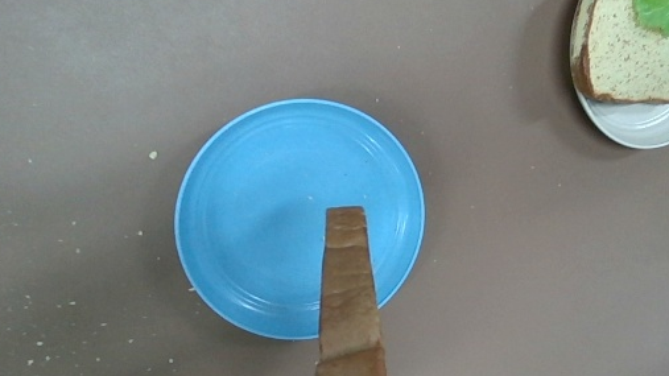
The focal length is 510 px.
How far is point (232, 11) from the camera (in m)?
0.369
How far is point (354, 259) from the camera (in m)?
0.175
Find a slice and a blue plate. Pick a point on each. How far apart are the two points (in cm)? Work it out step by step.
Slice: at (626, 61), depth: about 44.7 cm
Blue plate: at (292, 160), depth: about 40.8 cm
Difference in the image plane: about 30.1 cm
Depth difference = 44.7 - 40.8 = 3.9 cm
Straight-line distance = sqrt(difference in the image plane^2 + depth difference^2) = sqrt(30.1^2 + 3.9^2) = 30.4 cm
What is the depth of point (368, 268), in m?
0.170
